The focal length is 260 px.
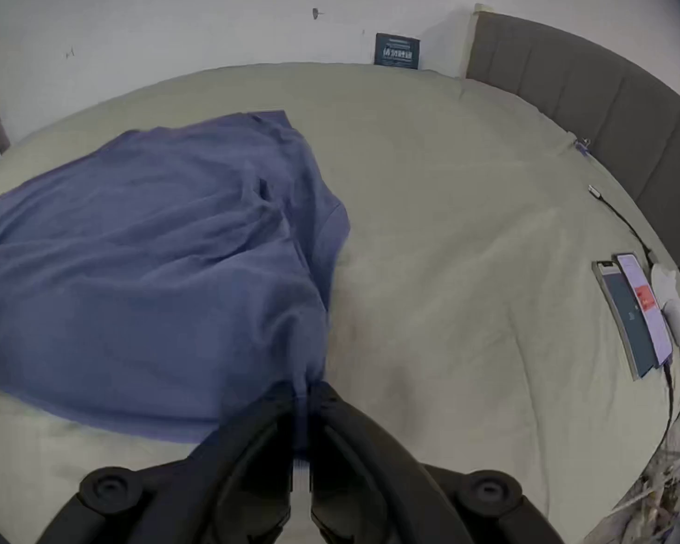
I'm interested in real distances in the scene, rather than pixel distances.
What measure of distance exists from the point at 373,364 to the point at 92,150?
1.661 feet

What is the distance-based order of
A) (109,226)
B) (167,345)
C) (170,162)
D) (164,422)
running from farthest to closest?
(170,162), (109,226), (167,345), (164,422)

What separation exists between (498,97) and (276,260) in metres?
0.769

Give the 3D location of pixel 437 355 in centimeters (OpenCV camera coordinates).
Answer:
(5.9, 4.9, 14.6)

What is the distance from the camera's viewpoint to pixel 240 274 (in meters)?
0.150

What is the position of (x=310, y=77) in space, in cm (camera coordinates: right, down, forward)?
(-5.5, -44.7, 49.7)

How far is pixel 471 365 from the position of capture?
14.4 centimetres

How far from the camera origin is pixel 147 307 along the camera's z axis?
137 millimetres

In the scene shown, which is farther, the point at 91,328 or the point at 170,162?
the point at 170,162

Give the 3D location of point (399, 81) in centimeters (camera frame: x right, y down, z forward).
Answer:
(15.6, -44.7, 51.4)

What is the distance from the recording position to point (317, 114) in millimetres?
325

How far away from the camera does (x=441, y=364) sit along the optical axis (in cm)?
14.3

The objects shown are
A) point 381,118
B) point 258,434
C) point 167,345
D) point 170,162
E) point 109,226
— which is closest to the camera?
point 258,434

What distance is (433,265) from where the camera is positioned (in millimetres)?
185

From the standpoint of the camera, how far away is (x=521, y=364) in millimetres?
146

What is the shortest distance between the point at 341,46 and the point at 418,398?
1.051 metres

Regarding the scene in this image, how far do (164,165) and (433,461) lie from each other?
326mm

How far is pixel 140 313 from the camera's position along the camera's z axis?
0.135 meters

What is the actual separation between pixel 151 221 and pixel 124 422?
0.490 feet

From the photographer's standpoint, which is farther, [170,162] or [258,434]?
[170,162]

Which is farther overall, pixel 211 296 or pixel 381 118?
pixel 381 118

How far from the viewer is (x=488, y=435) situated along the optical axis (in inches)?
4.70

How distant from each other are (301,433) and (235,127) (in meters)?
0.310
